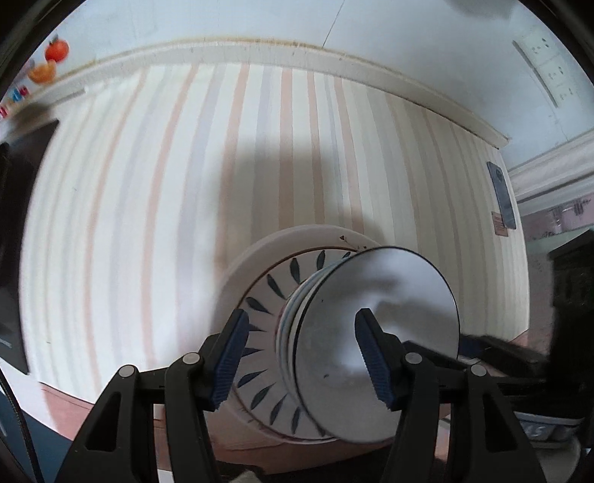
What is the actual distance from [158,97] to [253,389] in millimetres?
349

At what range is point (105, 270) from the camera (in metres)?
0.175

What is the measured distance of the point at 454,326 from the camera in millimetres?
128

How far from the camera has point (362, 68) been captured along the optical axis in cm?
27.9

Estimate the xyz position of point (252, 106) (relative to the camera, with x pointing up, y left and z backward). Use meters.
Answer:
(0.168, 0.055, -0.250)

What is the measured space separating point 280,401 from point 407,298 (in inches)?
5.29

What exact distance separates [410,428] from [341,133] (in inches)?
11.83

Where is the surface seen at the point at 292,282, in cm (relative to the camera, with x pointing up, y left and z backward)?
(-3.4, 0.4, -19.1)

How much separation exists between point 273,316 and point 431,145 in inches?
14.19

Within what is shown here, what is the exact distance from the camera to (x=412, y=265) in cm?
13.5

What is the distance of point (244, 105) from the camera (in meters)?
0.248

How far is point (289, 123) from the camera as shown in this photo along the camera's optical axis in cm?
25.7

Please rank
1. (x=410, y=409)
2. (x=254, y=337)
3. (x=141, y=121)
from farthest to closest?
(x=141, y=121) → (x=254, y=337) → (x=410, y=409)

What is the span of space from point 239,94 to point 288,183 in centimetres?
14.4

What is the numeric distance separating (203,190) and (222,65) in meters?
0.207

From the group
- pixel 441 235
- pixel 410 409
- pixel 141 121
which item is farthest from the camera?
pixel 441 235

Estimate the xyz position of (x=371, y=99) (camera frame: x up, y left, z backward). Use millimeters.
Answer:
(226, -117, -306)

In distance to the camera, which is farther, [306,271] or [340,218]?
[340,218]

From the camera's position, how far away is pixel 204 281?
20.0 centimetres

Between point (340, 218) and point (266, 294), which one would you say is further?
point (340, 218)

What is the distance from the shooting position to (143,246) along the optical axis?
19.1 cm

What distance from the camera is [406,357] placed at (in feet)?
0.244

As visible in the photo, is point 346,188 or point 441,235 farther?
point 441,235
